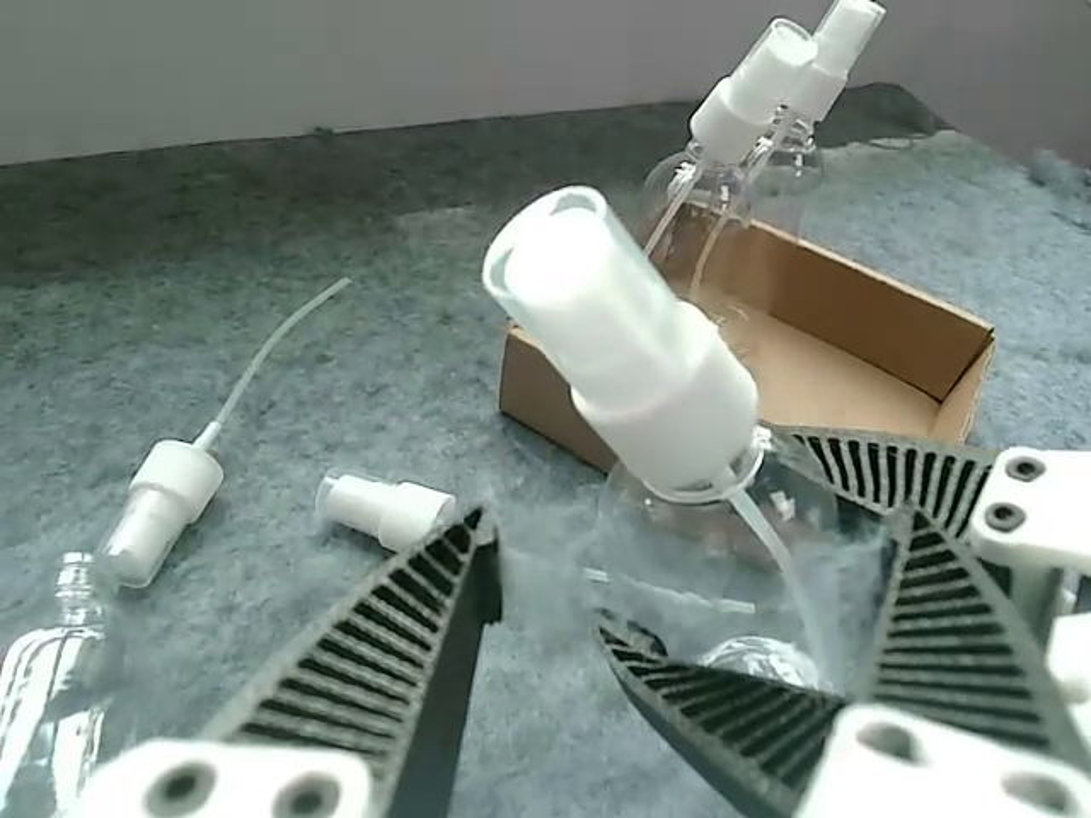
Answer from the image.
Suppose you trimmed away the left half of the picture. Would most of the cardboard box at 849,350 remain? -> yes
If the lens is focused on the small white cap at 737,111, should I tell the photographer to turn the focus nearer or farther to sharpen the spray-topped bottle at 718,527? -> nearer
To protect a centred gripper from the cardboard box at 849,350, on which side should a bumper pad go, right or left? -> right
